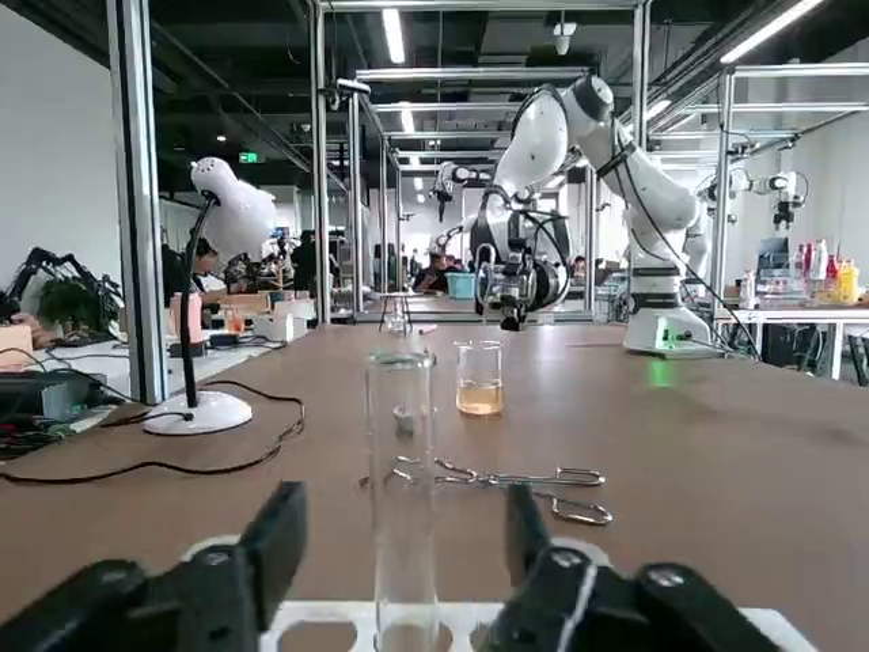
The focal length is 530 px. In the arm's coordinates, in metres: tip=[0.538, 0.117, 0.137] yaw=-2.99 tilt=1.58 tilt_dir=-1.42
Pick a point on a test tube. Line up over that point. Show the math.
Test tube: at (401, 476)
Going straight down, the gripper lands at: (408, 504)
Gap right in the image ~ -0.002 m
Gap up in the image ~ -0.002 m
Image right, in the arm's axes = (cos(yaw), sin(yaw)) = (cos(-2.99), sin(-2.99)) = (-0.989, -0.151)
Image up, in the arm's axes = (-sin(yaw), cos(yaw)) = (0.151, -0.989)
Move = gap right * image right + gap up * image up = -0.002 * (-0.989, -0.151) + (-0.002) * (0.151, -0.989) = (0.002, 0.002) m
Goal = tip + move = (0.538, 0.117) + (0.002, 0.002) = (0.540, 0.119) m
Distance to move = sqrt(0.002**2 + 0.002**2) = 0.003 m
Lined up before the move (within 0.02 m)? 0.003 < 0.02, so yes
